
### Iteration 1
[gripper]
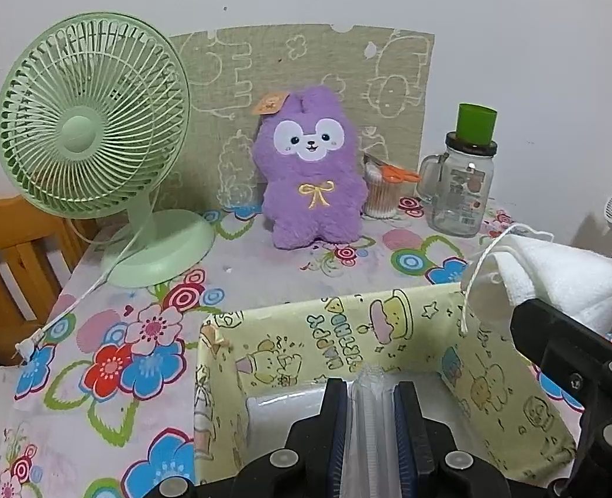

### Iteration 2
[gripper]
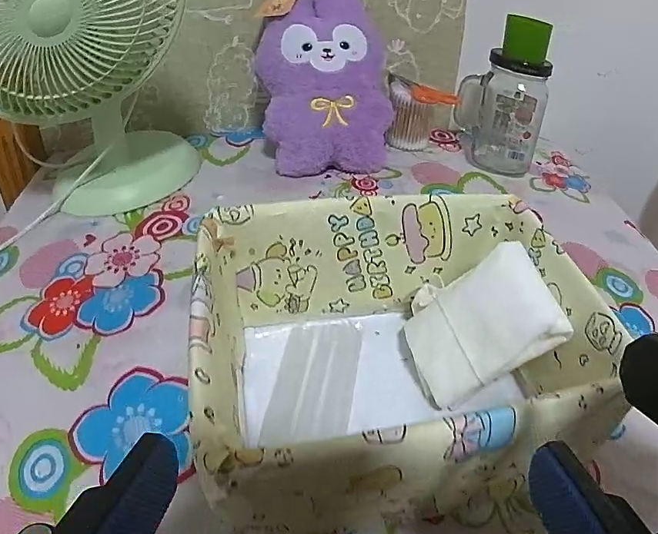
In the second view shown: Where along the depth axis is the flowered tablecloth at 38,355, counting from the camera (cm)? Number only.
29.3
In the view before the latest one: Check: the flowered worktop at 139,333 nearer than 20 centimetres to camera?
no
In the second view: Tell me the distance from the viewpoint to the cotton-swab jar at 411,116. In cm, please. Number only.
53.3
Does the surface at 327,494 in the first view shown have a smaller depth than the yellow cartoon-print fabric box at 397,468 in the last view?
yes
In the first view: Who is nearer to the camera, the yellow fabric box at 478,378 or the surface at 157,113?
yellow fabric box at 478,378
